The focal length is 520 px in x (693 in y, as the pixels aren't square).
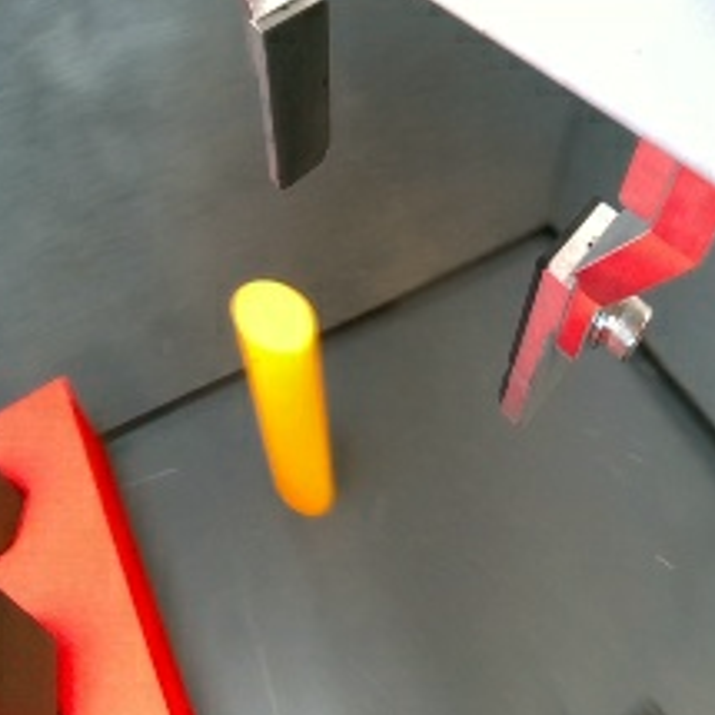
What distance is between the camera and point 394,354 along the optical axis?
1.034 feet

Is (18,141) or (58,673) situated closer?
(58,673)

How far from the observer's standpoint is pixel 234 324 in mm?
298

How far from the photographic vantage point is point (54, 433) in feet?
0.77

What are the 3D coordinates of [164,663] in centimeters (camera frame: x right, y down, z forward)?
(-7.7, 9.2, 20.7)

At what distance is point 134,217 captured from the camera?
0.915 feet

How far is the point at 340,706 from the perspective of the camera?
22.2 cm

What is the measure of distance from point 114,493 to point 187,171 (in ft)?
0.43

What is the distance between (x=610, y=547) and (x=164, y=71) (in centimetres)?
29.3

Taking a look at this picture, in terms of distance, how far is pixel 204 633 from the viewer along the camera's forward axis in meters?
0.24

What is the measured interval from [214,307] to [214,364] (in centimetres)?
2.4

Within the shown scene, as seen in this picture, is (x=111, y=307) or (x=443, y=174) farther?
(x=443, y=174)

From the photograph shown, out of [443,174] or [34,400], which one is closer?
[34,400]

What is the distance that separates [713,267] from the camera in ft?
0.91

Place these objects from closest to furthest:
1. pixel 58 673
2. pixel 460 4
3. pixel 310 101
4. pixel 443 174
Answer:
pixel 460 4 < pixel 310 101 < pixel 58 673 < pixel 443 174

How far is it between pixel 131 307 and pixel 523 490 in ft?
0.72

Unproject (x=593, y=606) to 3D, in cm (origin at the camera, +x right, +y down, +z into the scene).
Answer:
(11.0, 8.7, 23.9)

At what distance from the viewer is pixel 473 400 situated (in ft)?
0.97

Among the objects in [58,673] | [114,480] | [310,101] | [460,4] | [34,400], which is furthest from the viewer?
[114,480]

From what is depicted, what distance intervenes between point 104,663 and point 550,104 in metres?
0.34

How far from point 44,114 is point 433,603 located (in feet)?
0.87

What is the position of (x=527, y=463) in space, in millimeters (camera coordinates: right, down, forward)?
(91, 43, 277)

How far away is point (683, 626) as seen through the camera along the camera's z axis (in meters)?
0.23
